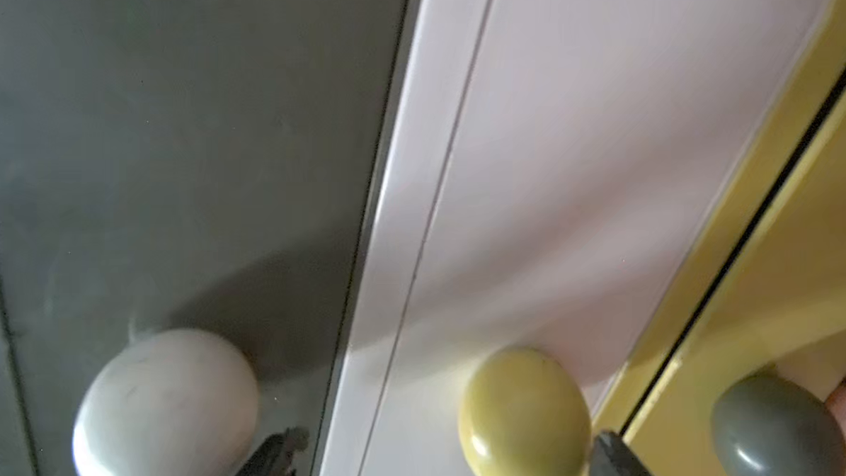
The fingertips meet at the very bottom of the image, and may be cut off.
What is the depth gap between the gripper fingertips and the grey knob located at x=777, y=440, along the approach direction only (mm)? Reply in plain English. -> Along where the gripper points, the separation between its tips and the grey knob located at x=777, y=440 is 12 millimeters.
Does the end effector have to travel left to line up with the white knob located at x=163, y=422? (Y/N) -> Y
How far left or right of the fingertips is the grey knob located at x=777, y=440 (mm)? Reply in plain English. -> Seen from the wrist camera, the grey knob located at x=777, y=440 is offset from the fingertips by 76 millimeters to the right.
